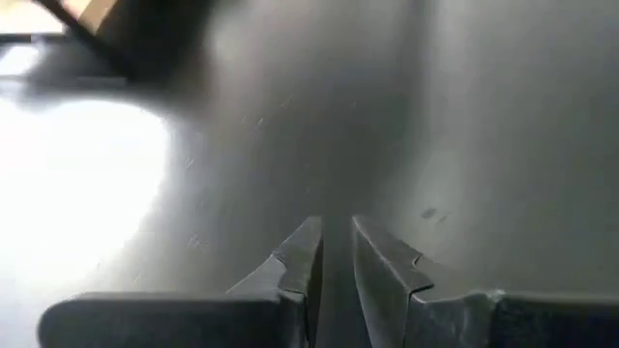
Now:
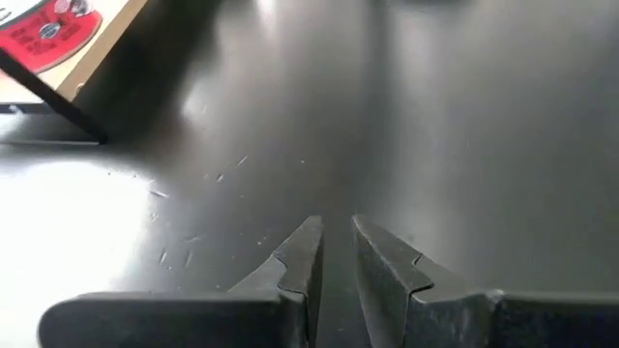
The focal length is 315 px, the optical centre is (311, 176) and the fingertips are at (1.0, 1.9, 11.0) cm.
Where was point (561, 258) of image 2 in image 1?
out of view
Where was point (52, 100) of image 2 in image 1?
[77, 29]
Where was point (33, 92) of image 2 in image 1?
[57, 17]
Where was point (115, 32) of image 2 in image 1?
out of view
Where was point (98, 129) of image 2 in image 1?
[125, 65]
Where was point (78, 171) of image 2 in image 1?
[102, 115]
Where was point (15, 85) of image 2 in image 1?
[38, 9]
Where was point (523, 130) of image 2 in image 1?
out of view
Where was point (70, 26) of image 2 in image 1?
out of view
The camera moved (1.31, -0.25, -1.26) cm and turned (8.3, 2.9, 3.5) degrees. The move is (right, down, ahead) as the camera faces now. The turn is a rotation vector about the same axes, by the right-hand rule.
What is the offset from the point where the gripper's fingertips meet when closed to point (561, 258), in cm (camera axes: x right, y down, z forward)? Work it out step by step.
In image 1: out of view, so can't triangulate
Estimated depth ≈ 12.2 cm
Right of the camera ≈ 9.9 cm
Down from the camera ≈ 3.2 cm
From the fingertips = (right, down, depth) - fingertips = (9.9, 3.2, 12.2) - (1.0, 1.9, 11.0) = (8.9, 1.3, 1.2) cm
Would the fingertips close on that exact spot? no
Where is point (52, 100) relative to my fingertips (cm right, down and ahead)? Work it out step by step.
In image 1: (77, 29)
Lens distortion: small
With the camera's turn undone = (77, 29) rotated by (-8.3, -2.9, -3.5) degrees = (57, 91)
Shift in y = 91 - 100 = -9 px, too small to triangulate
Estimated depth ≈ 19.2 cm
Right of the camera ≈ -16.1 cm
Down from the camera ≈ -4.8 cm
From the fingertips = (right, down, depth) - fingertips = (-16.1, -4.8, 19.2) - (1.0, 1.9, 11.0) = (-17.1, -6.7, 8.2) cm
Would the fingertips close on that exact spot? no
